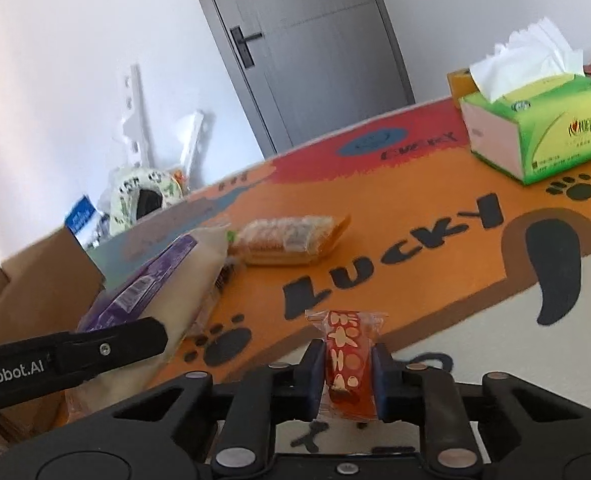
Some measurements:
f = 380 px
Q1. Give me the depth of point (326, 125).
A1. 190.3 cm.

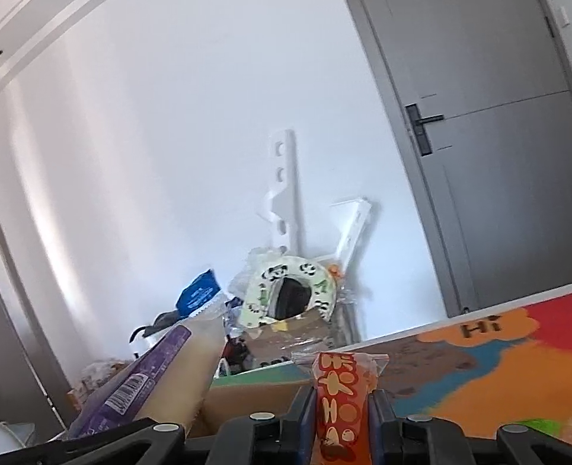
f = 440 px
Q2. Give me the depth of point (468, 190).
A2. 178.1 cm.

